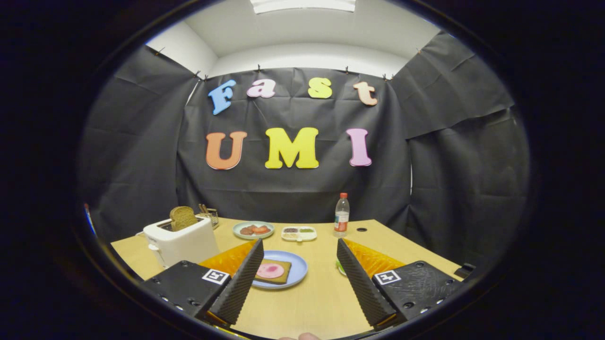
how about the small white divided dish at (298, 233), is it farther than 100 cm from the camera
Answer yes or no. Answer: no
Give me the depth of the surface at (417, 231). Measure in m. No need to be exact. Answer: 0.80 m
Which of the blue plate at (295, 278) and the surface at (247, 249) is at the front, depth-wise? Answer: the surface at (247, 249)
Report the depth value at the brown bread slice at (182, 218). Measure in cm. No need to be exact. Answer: 29 cm
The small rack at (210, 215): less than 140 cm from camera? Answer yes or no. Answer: yes
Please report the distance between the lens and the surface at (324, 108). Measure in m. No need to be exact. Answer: 1.03 m
